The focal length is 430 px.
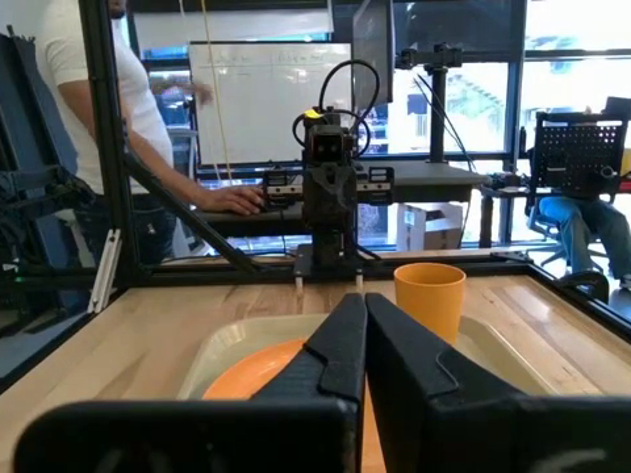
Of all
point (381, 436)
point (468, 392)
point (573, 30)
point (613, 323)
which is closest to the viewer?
point (468, 392)

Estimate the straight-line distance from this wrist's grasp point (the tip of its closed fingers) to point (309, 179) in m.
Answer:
0.473

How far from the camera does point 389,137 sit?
3495mm

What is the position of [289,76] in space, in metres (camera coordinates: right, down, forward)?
(-0.194, -1.225, 3.298)

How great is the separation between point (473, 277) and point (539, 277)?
11.1 cm

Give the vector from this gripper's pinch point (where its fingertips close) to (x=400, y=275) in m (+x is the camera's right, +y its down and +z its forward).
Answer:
(0.084, 0.025, 0.379)

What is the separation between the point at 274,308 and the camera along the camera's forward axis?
67.3cm

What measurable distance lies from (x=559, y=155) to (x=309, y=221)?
2.011 m

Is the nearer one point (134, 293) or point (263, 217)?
point (134, 293)

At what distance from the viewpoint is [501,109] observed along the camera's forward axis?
3.501m

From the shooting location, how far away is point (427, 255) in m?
0.880

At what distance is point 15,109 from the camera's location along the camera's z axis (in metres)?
2.581

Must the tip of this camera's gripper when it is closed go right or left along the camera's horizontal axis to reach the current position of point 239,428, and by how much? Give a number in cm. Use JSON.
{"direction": "left", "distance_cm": 2.0}

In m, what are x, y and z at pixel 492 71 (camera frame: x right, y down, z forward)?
(1.441, -1.344, 3.444)

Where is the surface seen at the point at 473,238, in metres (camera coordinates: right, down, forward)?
(1.140, 0.014, 3.049)

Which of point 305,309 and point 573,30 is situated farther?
point 573,30

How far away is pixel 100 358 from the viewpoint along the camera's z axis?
0.540m

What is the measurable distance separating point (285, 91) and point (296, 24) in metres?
0.528

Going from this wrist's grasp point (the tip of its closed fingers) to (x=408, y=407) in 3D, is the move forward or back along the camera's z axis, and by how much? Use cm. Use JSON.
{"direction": "back", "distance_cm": 4.0}

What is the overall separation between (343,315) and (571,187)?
2.557 metres

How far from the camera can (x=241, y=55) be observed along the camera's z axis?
3.276m

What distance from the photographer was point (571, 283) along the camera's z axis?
2.180 ft

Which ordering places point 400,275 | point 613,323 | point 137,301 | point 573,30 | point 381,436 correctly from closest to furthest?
point 381,436
point 400,275
point 613,323
point 137,301
point 573,30

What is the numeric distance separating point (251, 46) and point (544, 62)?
2361 millimetres

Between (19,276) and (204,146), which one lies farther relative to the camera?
(204,146)

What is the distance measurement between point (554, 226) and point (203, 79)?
2.875 m

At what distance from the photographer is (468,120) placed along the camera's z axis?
352.9 centimetres
